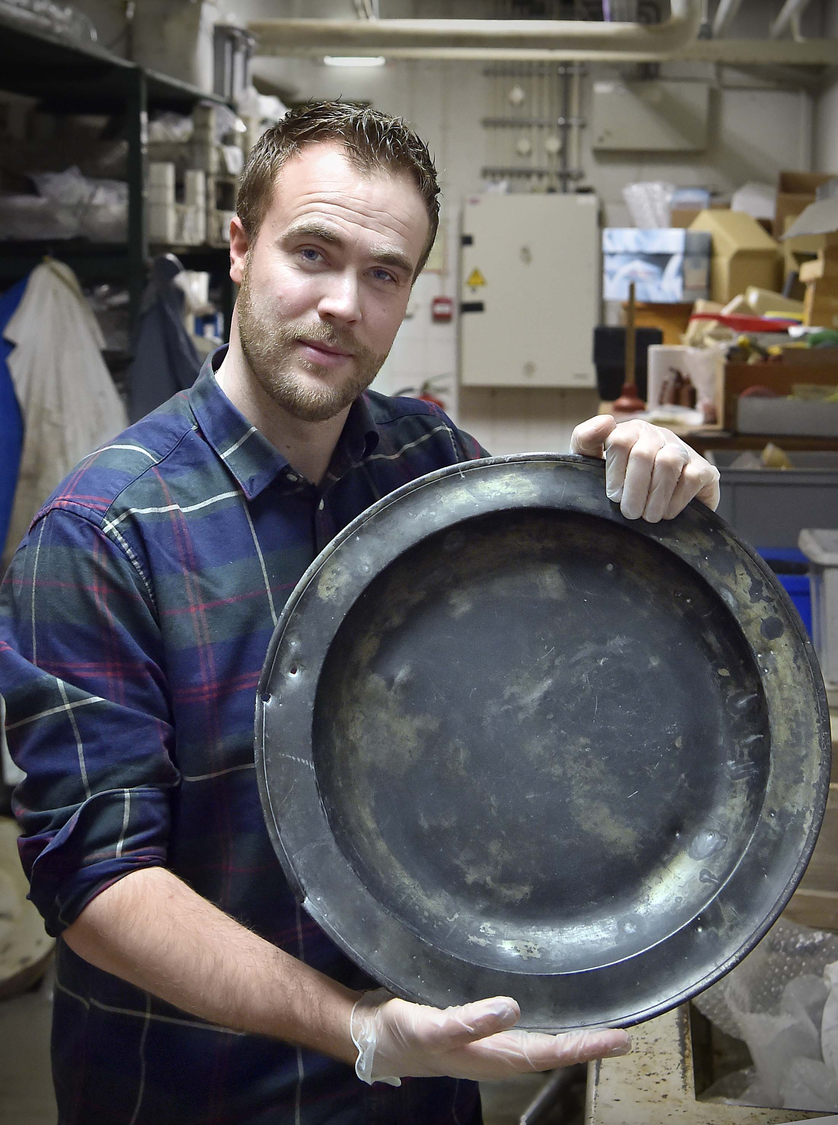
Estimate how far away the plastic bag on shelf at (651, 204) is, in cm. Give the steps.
Opposite edges: (622, 191), (674, 191)
Physical size ≈ 31.4 cm
Size in pixels = 674 − 622 = 52 px
Focal length ≈ 980 px
Depth = focal length × physical size ÷ size in pixels = 980 × 31.4 ÷ 52 = 591.8 cm
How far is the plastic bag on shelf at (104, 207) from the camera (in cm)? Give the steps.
Opposite edges: (104, 179), (104, 242)
Physical size ≈ 19.3 cm
Size in pixels = 242 − 179 = 63 px
Depth = focal length × physical size ÷ size in pixels = 980 × 19.3 ÷ 63 = 300.2 cm
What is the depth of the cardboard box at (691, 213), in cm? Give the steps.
Opposite edges: (670, 214), (729, 208)
Physical size ≈ 34.4 cm
Size in pixels = √((729 − 670)² + (214 − 208)²) = 59 px
Depth = focal length × physical size ÷ size in pixels = 980 × 34.4 ÷ 59 = 571.4 cm
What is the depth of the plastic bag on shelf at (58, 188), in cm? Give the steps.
Opposite edges: (35, 185), (92, 185)
Physical size ≈ 17.0 cm
Size in pixels = 92 − 35 = 57 px
Depth = focal length × physical size ÷ size in pixels = 980 × 17.0 ÷ 57 = 292.3 cm
